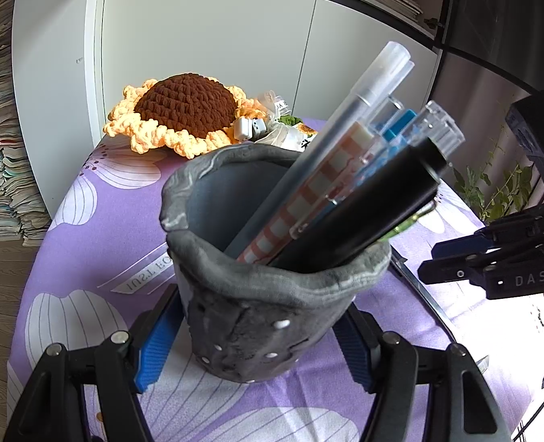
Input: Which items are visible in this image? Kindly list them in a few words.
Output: Grey pot, pens, crocheted sunflower, purple floral cloth, black robotic grippers, green plant, stacked papers.
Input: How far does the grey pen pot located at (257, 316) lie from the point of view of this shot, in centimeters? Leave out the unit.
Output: 5.8
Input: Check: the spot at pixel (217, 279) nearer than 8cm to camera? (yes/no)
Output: yes
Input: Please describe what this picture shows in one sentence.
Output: A black gripper with blue inner pads is positioned around a grey pot holding several pens, on a purple floral-patterned cloth with a crocheted sunflower behind it.
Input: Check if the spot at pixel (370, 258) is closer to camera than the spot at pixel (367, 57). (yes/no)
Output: yes
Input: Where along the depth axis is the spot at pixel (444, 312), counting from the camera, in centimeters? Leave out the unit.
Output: 16.8
